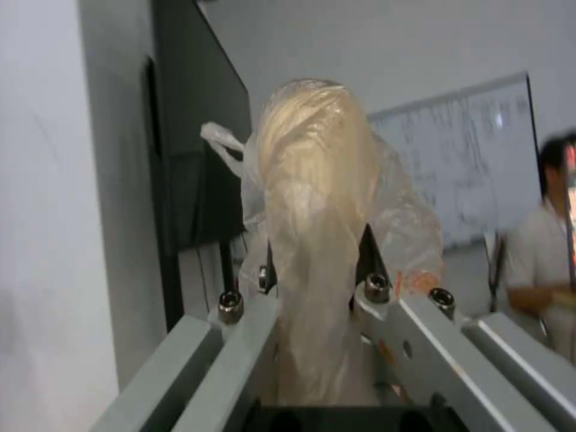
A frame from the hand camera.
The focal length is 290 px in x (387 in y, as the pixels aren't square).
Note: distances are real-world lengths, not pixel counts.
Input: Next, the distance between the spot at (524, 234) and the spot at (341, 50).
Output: About 1762 mm apart.
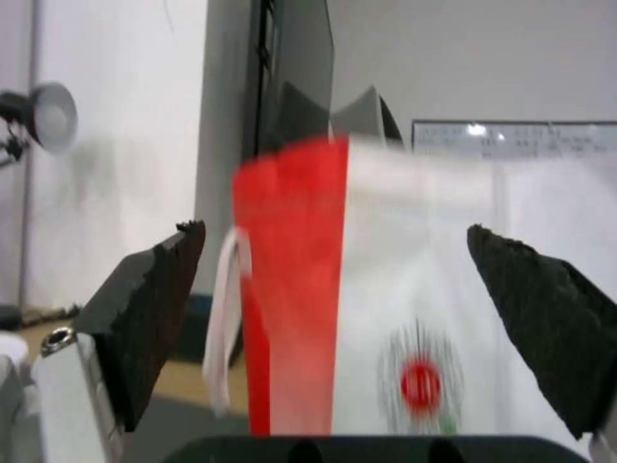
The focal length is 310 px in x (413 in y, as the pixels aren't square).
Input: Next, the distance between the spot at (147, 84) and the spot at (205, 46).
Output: About 182 mm apart.
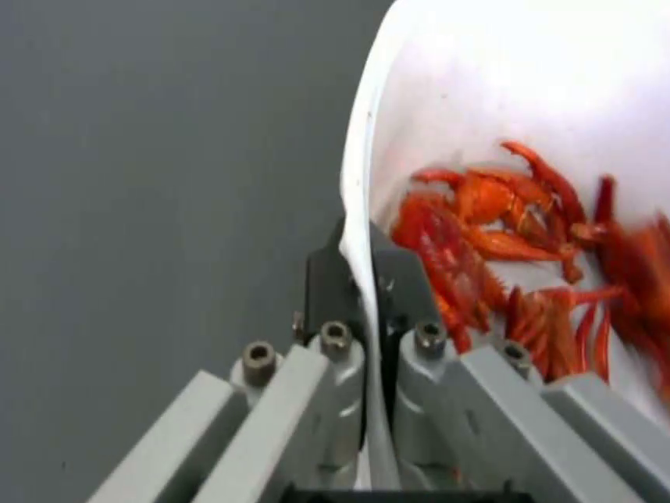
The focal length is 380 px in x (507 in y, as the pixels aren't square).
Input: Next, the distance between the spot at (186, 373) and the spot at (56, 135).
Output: About 124 mm apart.
